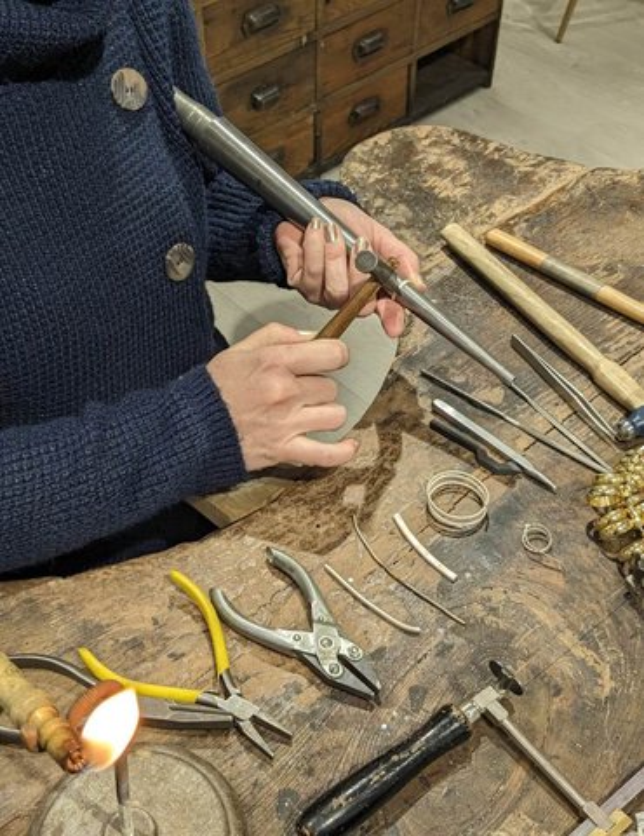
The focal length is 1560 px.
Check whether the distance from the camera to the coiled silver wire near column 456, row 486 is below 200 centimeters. Yes
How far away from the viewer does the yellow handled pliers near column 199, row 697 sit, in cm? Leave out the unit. 86.5
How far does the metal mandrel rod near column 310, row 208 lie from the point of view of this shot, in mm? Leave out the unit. 1034
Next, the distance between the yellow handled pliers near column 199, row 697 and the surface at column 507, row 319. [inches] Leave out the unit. 15.3
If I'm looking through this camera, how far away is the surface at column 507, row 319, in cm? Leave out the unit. 111.1
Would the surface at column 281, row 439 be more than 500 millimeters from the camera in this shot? Yes
